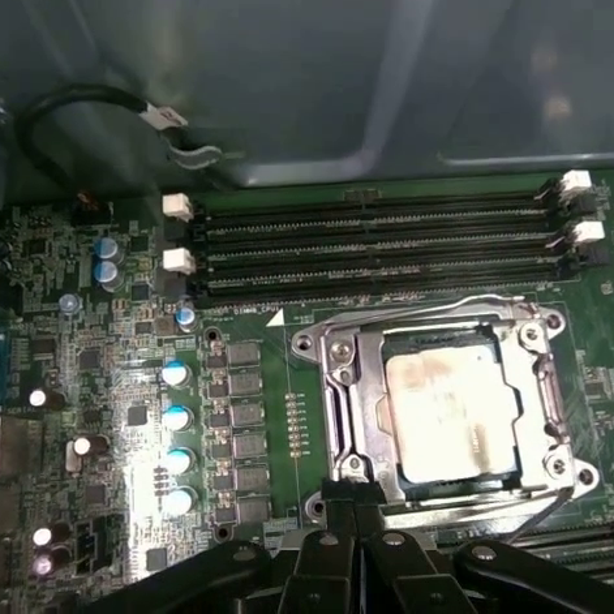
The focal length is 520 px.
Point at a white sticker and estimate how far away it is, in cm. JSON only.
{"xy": [163, 117], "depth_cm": 16.0}
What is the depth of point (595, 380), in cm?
19.2
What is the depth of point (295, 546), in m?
0.113
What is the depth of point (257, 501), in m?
0.167
